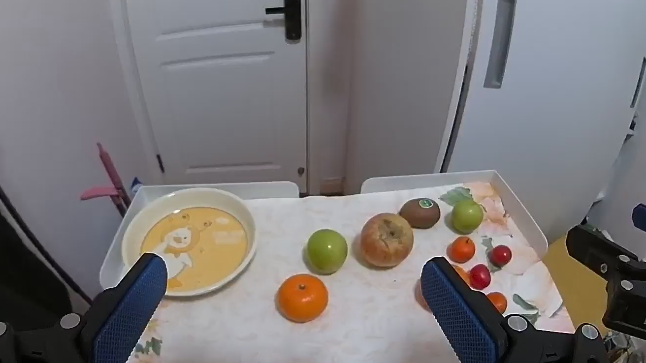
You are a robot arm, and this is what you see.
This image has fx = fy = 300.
Depth-wise, which is further back, the green apple seen at (326, 248) or the orange fruit seen at (301, 299)?
Answer: The green apple.
Does the green apple seen at (326, 248) measure wider than 1 inch across?
Answer: Yep.
